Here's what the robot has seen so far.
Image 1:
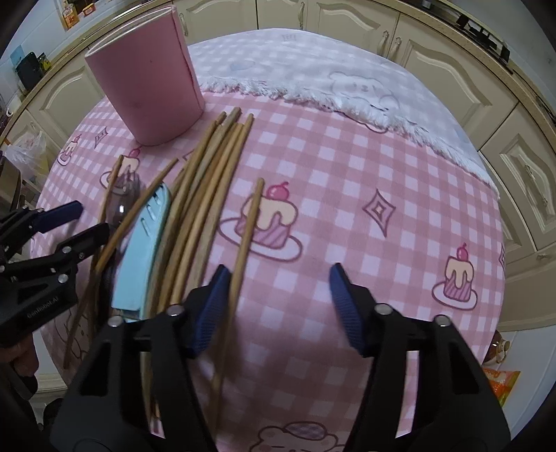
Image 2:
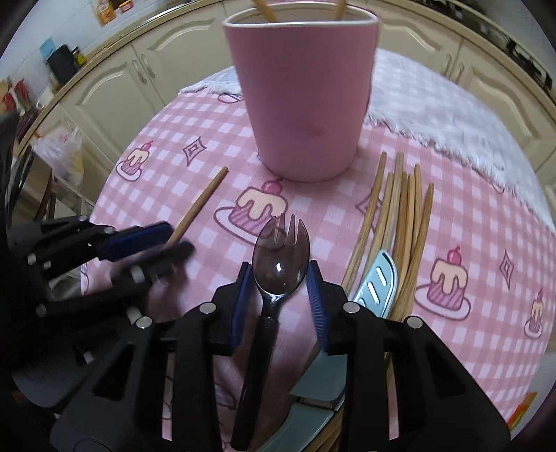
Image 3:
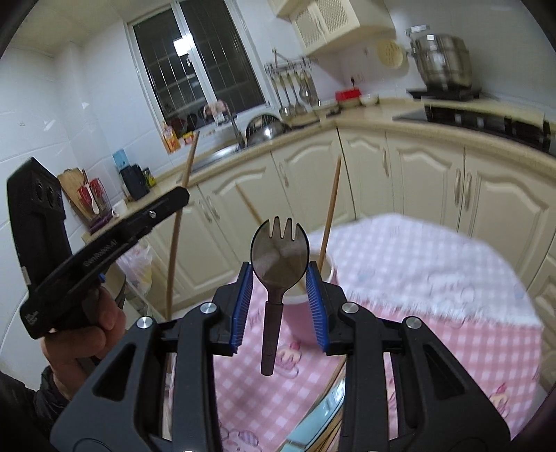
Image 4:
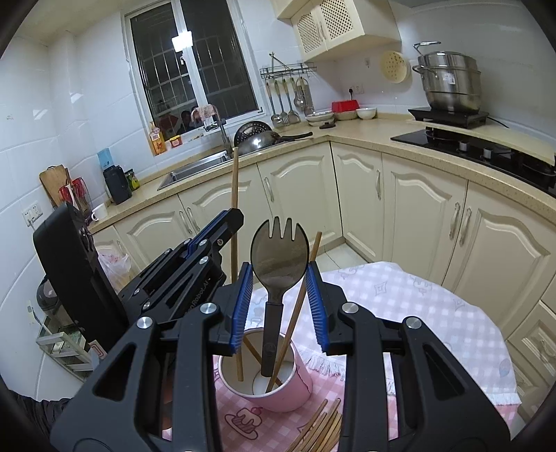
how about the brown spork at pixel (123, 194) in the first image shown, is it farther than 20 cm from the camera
nope
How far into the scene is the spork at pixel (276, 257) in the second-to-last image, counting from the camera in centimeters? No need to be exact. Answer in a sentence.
The depth of the spork at pixel (276, 257) in the second-to-last image is 12 cm.
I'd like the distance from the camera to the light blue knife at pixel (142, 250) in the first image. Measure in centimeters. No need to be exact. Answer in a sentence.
The photo places the light blue knife at pixel (142, 250) in the first image at a depth of 12 cm.
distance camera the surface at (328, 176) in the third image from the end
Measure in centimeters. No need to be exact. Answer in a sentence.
The surface at (328, 176) in the third image from the end has a depth from the camera of 15 cm.
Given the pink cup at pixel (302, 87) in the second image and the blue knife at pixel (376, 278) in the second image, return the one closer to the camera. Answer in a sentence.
Of the pink cup at pixel (302, 87) in the second image and the blue knife at pixel (376, 278) in the second image, nearest the camera position is the pink cup.
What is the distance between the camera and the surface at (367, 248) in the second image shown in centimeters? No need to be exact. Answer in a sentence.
Relative to the camera, the surface at (367, 248) in the second image shown sits at a depth of 13 cm.
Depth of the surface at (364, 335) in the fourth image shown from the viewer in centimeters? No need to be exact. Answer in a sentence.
Measured from the camera, the surface at (364, 335) in the fourth image shown is 6 cm away.
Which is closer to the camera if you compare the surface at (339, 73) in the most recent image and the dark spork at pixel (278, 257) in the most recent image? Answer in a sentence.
Of the surface at (339, 73) in the most recent image and the dark spork at pixel (278, 257) in the most recent image, the one in front from the camera's view is the dark spork at pixel (278, 257) in the most recent image.
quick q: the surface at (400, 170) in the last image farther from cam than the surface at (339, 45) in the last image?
nope
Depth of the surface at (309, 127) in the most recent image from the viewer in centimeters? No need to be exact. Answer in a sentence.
From where the picture was taken, the surface at (309, 127) in the most recent image is about 146 cm away.
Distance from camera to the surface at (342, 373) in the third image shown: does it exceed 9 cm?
yep
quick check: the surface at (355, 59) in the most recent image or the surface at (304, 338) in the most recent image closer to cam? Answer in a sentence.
Comparing the surface at (355, 59) in the most recent image and the surface at (304, 338) in the most recent image, the smaller distance from the camera belongs to the surface at (304, 338) in the most recent image.
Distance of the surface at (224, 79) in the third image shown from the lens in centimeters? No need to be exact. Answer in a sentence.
The surface at (224, 79) in the third image shown is at a depth of 144 cm.
